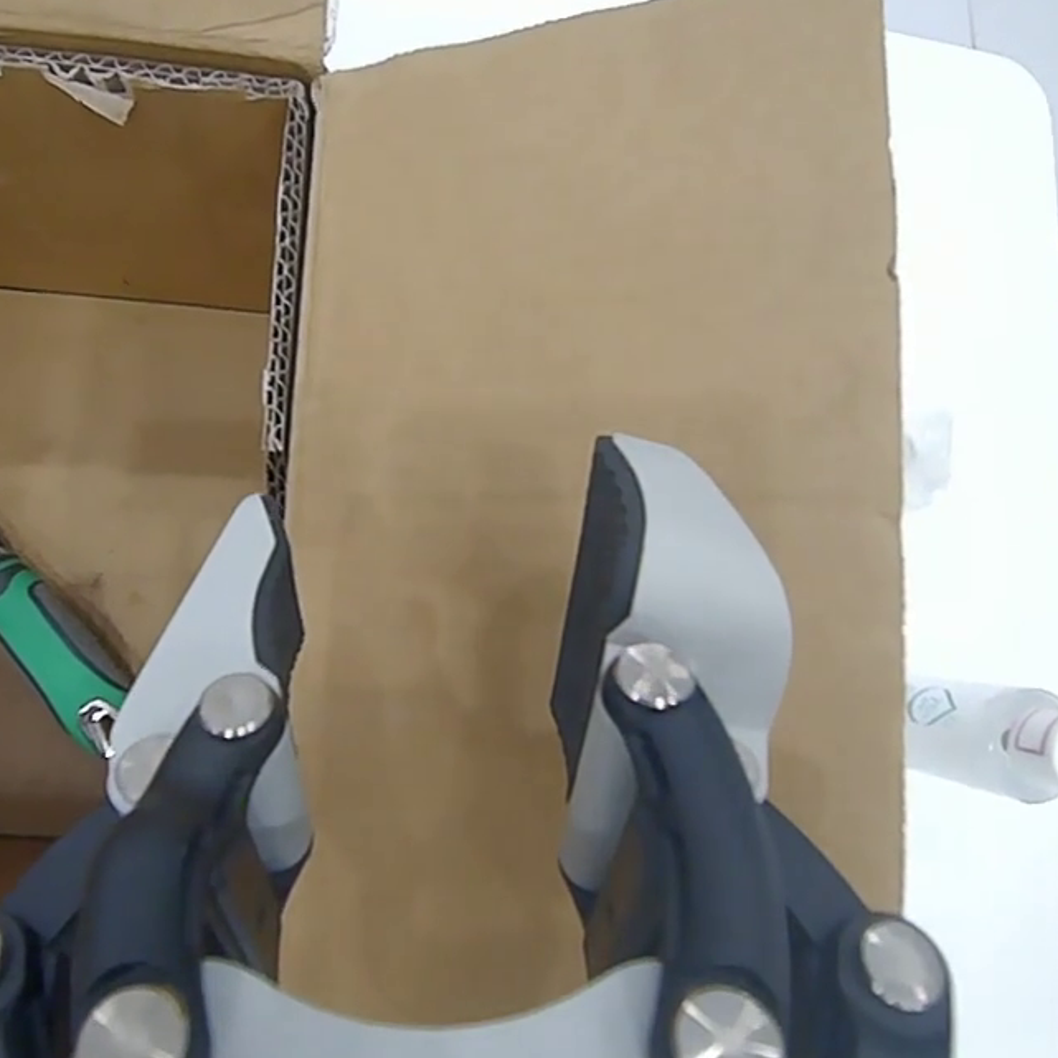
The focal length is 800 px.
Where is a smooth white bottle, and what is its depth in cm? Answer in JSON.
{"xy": [1009, 741], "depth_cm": 25.9}
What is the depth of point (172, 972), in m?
0.061
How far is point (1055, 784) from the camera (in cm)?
24.7
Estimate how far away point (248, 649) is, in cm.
9.3
